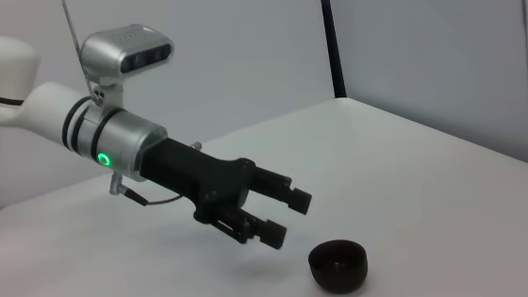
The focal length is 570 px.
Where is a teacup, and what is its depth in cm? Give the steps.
Pixel: (338, 265)
Edges: (310, 266), (367, 266)
Apparent size = 367 - 310 = 57 px
Actual size ≈ 4.8 cm
Depth = focal length · actual size / apparent size = 570 · 4.8 / 57 = 48.0 cm
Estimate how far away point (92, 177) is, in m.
0.876
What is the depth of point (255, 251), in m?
0.593
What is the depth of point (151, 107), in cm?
88.9
